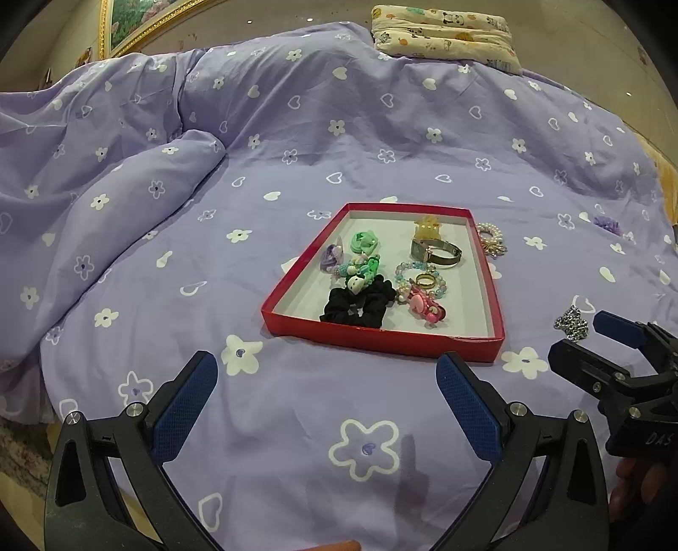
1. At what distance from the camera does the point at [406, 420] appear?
14 cm
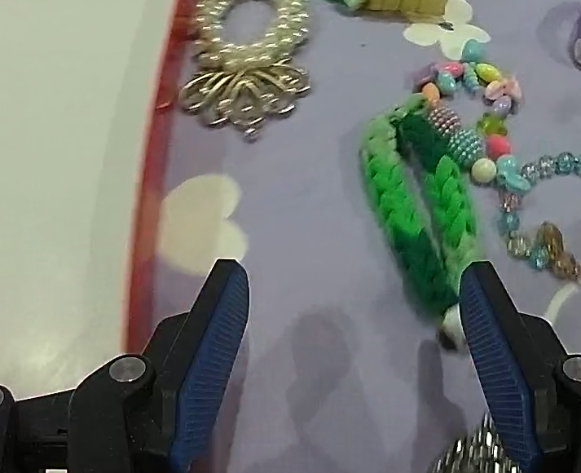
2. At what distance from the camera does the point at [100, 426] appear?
7 cm
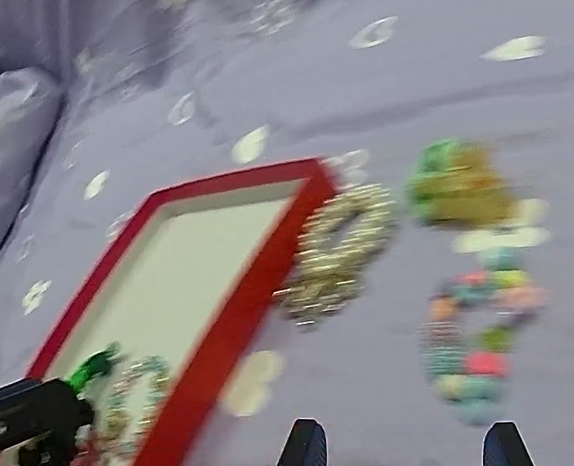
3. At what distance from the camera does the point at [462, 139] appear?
29 cm
